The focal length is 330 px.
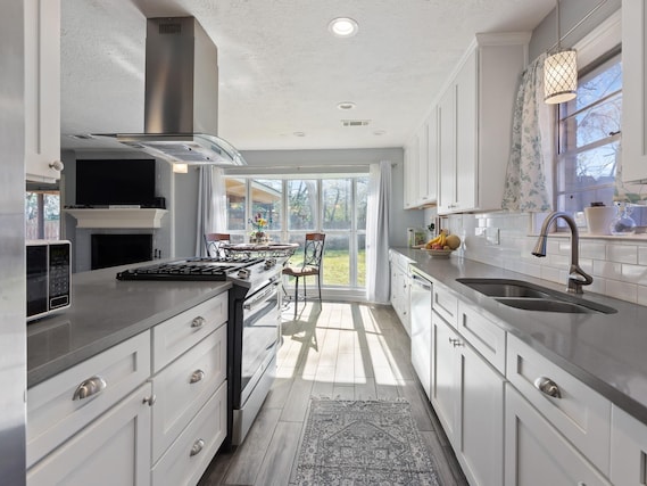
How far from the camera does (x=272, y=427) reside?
6.54 feet

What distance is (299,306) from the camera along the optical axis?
5.05 m

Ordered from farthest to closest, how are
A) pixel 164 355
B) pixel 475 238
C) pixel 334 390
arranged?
pixel 475 238
pixel 334 390
pixel 164 355

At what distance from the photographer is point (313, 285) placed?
5518mm

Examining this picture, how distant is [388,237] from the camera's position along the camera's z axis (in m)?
4.98

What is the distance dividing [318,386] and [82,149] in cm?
572

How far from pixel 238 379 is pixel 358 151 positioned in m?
4.16

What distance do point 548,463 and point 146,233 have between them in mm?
5903

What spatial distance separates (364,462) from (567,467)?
116 centimetres

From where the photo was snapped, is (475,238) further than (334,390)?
Yes

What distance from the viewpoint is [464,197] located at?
2.30 metres

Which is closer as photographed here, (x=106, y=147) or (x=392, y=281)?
(x=392, y=281)

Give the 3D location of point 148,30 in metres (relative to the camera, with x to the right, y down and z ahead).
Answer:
(-1.06, -1.30, 2.06)

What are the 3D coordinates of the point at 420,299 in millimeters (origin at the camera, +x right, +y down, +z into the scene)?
(723, 423, 2421)

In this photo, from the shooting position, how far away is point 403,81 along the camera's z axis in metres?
2.77

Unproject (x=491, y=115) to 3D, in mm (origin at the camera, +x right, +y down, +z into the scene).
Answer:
(1065, -804, 2031)

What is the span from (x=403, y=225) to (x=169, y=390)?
4.38 metres

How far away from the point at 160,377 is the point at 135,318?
0.85 feet

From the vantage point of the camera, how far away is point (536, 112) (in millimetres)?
1804

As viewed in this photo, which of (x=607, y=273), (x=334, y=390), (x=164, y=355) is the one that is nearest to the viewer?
(x=164, y=355)

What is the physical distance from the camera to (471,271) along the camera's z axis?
2.21 meters

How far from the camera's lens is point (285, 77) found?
2.77 m

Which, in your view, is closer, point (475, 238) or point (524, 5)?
point (524, 5)
